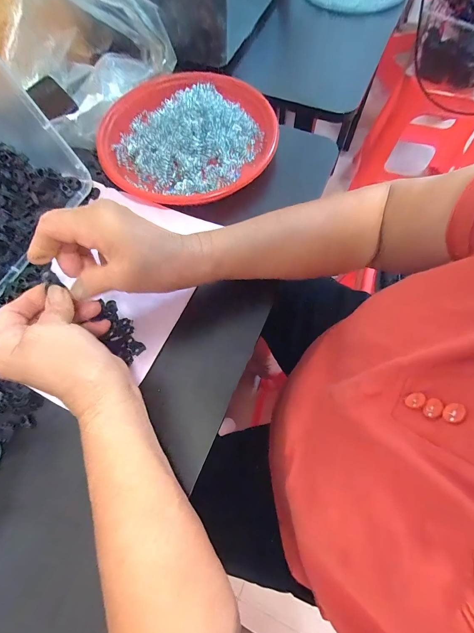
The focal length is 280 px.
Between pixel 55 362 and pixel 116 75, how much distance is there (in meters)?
0.456

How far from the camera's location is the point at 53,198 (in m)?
0.350

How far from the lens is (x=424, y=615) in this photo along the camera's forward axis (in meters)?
0.120

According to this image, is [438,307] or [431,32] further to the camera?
[431,32]

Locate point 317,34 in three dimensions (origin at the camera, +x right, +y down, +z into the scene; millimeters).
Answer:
(167, -576, 607)

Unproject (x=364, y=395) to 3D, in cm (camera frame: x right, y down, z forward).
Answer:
(9.5, 6.0, 20.5)

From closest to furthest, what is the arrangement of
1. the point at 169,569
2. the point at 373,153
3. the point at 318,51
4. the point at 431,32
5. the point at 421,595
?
the point at 421,595, the point at 169,569, the point at 318,51, the point at 431,32, the point at 373,153

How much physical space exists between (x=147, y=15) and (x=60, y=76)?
157 millimetres

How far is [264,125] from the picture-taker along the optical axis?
406mm

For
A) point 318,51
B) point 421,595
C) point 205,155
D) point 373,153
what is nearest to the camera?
point 421,595

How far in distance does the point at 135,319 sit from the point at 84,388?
0.121 m

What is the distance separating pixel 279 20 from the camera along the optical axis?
59.9cm

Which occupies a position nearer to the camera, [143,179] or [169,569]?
[169,569]

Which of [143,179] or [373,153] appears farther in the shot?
[373,153]

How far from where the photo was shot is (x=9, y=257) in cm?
31.8

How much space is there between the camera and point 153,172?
382 millimetres

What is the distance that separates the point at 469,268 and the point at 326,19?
0.651 meters

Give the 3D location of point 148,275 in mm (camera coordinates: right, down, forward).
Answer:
(-72, -32, 232)

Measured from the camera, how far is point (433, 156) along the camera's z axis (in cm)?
132.3

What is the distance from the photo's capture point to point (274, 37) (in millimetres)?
651

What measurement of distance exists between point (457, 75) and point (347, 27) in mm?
605

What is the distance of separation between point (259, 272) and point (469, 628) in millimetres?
257

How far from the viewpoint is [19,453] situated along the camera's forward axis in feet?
0.907
